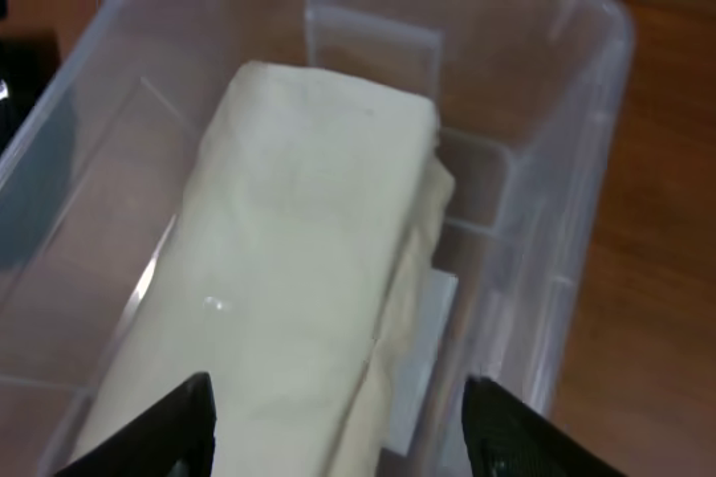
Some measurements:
| the cream cloth seen at (x=288, y=266) distance along gripper axis | 0.152 m |
| lateral move to align with the cream cloth seen at (x=288, y=266) | 0.037 m left |
